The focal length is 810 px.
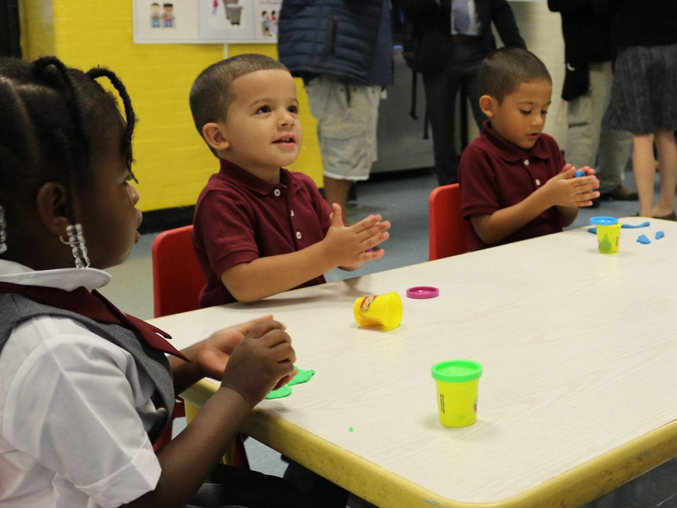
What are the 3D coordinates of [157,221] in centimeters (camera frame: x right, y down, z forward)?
(-112, -20, 510)

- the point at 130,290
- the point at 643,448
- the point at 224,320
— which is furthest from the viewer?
the point at 130,290

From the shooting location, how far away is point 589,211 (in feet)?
17.3

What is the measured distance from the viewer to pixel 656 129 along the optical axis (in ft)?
14.1

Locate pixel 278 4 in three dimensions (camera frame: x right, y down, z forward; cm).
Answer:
(-38, -160, 523)

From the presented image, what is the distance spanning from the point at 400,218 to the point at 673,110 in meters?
1.83

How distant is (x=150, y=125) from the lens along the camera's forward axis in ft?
16.1

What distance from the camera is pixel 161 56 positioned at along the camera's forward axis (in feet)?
15.9

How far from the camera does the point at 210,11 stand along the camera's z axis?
16.2ft

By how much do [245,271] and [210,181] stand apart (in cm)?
29

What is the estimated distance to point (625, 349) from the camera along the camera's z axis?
1171 mm

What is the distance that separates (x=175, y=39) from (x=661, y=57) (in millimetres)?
2746

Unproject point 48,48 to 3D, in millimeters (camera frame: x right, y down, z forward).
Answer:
(-1621, -1148, 4610)

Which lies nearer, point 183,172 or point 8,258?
point 8,258

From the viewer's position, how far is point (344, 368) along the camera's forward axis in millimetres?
1145

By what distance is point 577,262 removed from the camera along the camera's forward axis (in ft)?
5.69

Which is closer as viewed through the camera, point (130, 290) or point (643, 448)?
point (643, 448)

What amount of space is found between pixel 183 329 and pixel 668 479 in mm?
1351

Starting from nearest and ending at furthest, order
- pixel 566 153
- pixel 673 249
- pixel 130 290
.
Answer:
pixel 673 249
pixel 130 290
pixel 566 153

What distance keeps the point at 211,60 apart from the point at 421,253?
6.07 ft

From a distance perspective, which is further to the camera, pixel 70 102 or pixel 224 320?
pixel 224 320

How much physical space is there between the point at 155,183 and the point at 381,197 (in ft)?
5.94

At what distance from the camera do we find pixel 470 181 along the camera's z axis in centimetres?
228
